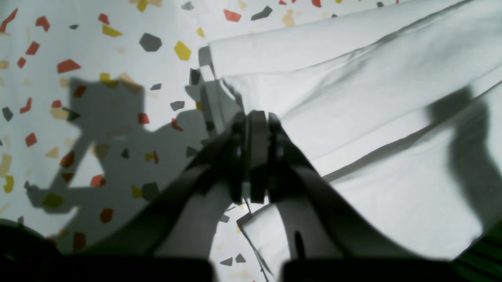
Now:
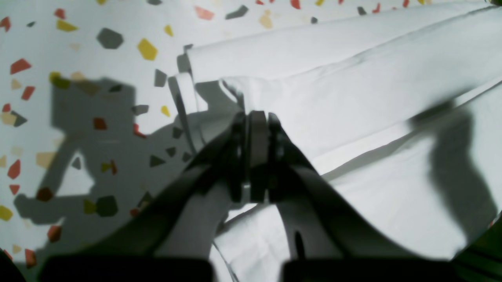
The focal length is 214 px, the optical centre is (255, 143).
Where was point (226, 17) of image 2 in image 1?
[251, 18]
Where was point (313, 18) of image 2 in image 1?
[332, 15]
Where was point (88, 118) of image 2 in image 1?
[134, 114]
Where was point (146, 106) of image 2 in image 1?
[183, 102]
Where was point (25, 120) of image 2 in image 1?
[78, 115]
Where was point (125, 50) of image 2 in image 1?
[164, 52]
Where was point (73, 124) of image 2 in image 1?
[120, 119]
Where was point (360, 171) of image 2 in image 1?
[378, 161]
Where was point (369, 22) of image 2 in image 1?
[389, 17]
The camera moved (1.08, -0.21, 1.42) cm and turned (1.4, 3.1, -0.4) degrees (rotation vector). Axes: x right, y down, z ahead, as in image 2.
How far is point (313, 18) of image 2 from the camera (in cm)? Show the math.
In image 1: (332, 15)
Lens distortion: small
Without the rotation = (332, 15) rotated by (-1.4, -3.1, 0.4) degrees = (319, 25)
Shift in y = 25 - 18 = 7 px, too small to triangulate
Depth ≈ 17.1 cm
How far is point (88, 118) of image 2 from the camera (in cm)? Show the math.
In image 1: (134, 114)
Lens distortion: small
Without the rotation = (134, 114) rotated by (-1.4, -3.1, 0.4) degrees = (119, 118)
Shift in x = 119 - 88 = 31 px
Pixels from centre = 119 - 255 = -136 px
Depth = (focal length · move right - pixels from centre · move ahead) / shift = (214 · 1.08 - (-136) · 1.42) / 31 = (231.12 - (-193.12)) / 31 = 424.24 / 31 = 13.7 cm
